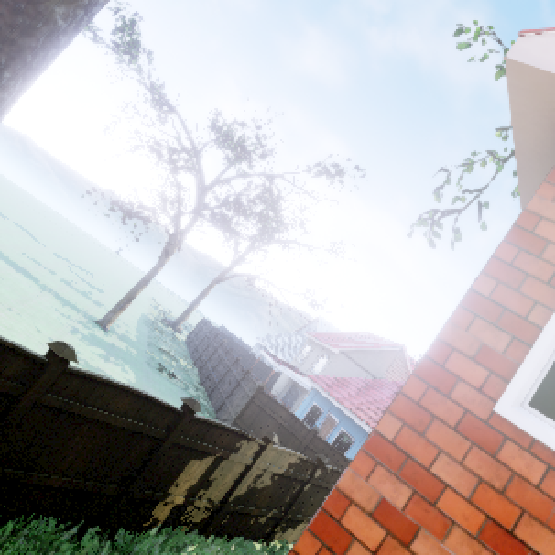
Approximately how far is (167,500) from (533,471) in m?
9.41

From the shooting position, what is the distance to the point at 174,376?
102ft

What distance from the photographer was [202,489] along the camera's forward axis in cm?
1201

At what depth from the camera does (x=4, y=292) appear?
2303 centimetres

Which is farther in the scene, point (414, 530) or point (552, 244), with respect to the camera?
point (552, 244)

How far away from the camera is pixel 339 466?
2189 cm

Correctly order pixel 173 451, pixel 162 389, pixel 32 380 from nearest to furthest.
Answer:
pixel 32 380
pixel 173 451
pixel 162 389

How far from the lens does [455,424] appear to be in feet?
10.3

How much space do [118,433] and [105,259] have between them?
256 feet

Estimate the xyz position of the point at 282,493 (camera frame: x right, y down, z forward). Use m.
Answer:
(0.29, 5.19, 14.83)

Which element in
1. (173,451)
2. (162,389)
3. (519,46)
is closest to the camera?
(519,46)

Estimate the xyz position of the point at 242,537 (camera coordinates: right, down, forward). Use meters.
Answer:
(-0.62, 5.82, 14.07)

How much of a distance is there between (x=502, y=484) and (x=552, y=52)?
2.69 meters

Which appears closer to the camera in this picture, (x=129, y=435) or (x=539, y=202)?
(x=539, y=202)

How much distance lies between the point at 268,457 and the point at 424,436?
418 inches

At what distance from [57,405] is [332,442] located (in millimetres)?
20969

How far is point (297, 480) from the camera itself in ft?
49.5

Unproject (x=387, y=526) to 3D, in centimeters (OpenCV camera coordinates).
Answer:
(60, 130, 311)

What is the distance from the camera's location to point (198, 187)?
32.3m

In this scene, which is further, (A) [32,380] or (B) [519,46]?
(A) [32,380]

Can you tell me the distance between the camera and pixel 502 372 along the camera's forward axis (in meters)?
3.14

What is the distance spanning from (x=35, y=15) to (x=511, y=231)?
270cm

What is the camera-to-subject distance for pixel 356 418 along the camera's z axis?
25.7 metres
